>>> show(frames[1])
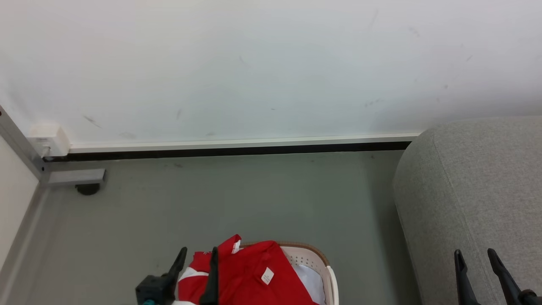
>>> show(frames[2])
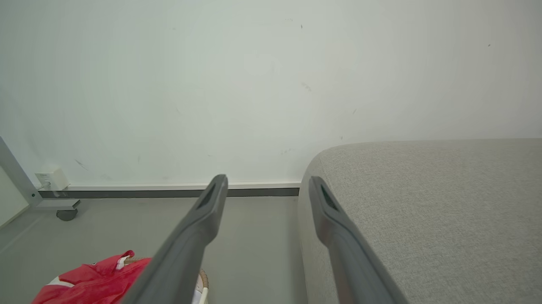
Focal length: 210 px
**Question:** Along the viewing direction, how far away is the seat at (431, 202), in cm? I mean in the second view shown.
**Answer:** 27.3

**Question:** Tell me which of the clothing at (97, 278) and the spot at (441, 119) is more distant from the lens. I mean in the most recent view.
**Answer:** spot at (441, 119)

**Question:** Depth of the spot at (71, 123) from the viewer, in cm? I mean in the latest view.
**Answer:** 72.5

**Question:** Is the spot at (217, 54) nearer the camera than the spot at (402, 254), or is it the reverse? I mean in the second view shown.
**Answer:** spot at (402, 254)

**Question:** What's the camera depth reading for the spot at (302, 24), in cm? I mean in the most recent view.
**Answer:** 55.3

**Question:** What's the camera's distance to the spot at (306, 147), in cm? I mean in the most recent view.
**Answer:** 74.1

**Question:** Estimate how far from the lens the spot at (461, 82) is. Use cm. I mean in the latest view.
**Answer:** 60.2

